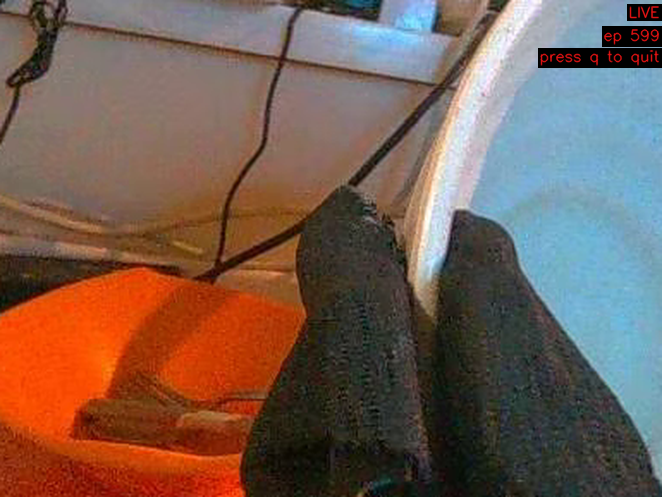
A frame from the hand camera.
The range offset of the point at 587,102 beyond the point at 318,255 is 0.058 m.
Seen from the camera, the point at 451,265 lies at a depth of 0.079 m.
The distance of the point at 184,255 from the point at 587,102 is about 0.426 m.
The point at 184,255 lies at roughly 0.531 m from the camera.
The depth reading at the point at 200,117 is 0.509 m.
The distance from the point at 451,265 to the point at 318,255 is 0.015 m.
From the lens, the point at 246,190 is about 0.525 m away.
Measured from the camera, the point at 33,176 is 0.519 m away.
